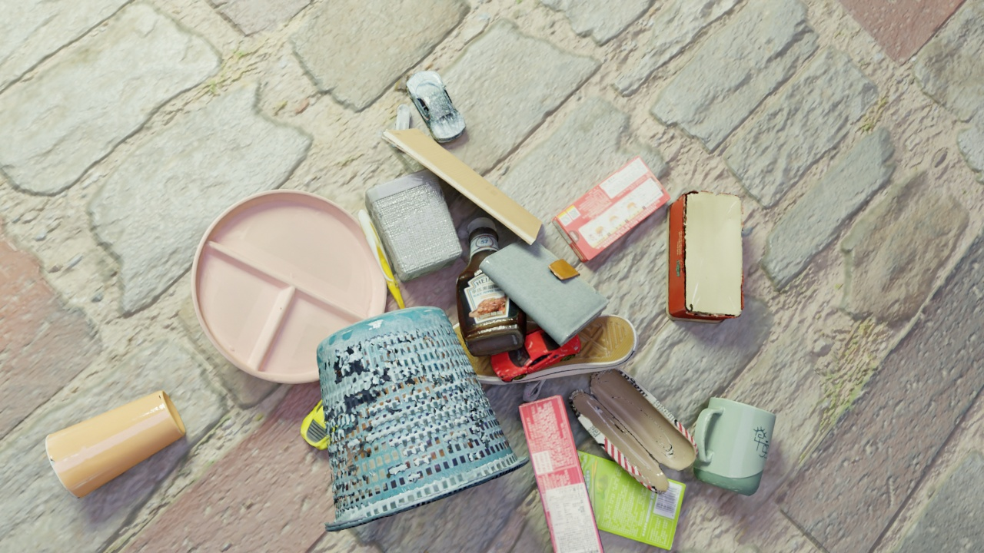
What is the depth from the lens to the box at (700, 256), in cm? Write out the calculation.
Opposite edges: (705, 192), (704, 321)
Physical span across the line of sight: about 17.2 cm
Apparent span = sqrt((705 - 704)^2 + (321 - 192)^2) = 129 px
Focal length: about 710 px
Distance from the camera = focal length * physical span / apparent span = 710 * 17.2 / 129 = 94.7 cm
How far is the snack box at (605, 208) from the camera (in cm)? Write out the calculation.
Opposite edges: (567, 241), (655, 175)
Physical span across the line of sight: about 14.9 cm
Apparent span = sqrt((655 - 567)^2 + (241 - 175)^2) = 110 px
Distance from the camera = focal length * physical span / apparent span = 710 * 14.9 / 110 = 96.2 cm
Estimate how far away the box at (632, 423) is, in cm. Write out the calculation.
Opposite edges: (592, 374), (686, 468)
Physical span across the line of sight: about 16.5 cm
Apparent span = sqrt((686 - 592)^2 + (468 - 374)^2) = 133 px
Distance from the camera = focal length * physical span / apparent span = 710 * 16.5 / 133 = 88.1 cm
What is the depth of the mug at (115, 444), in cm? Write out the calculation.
Opposite edges: (55, 473), (174, 405)
Physical span across the line of sight: about 15.3 cm
Apparent span = sqrt((174 - 55)^2 + (473 - 405)^2) = 137 px
Distance from the camera = focal length * physical span / apparent span = 710 * 15.3 / 137 = 79.3 cm
